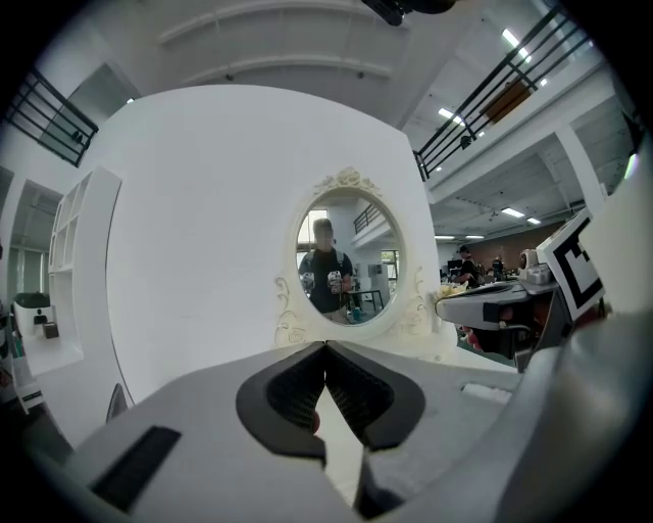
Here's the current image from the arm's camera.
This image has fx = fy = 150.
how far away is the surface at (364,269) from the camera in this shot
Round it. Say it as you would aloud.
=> Sixty-three centimetres
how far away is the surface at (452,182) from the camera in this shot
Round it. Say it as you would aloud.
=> Two hundred six centimetres
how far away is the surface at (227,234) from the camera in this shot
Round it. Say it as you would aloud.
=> Fifty-four centimetres
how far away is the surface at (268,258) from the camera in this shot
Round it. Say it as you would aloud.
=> Fifty-five centimetres
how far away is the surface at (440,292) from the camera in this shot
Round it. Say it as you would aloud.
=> Sixty centimetres
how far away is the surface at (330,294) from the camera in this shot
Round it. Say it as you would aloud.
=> Fifty-nine centimetres
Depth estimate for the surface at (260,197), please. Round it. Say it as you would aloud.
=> Fifty-seven centimetres
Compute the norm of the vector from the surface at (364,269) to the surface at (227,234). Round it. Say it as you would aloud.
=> Fifty-seven centimetres
